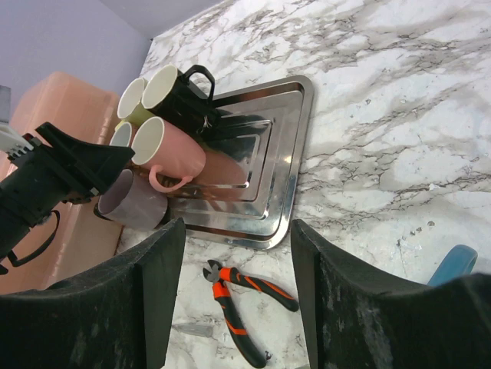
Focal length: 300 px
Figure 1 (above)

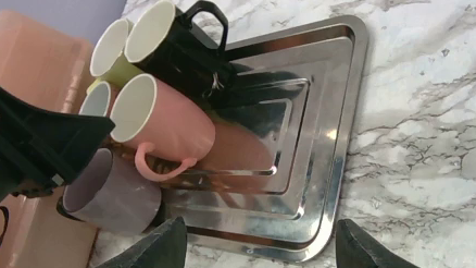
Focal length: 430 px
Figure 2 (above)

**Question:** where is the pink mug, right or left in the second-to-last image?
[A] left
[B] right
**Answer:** [A] left

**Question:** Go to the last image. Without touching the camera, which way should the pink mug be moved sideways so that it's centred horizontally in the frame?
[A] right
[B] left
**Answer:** [A] right

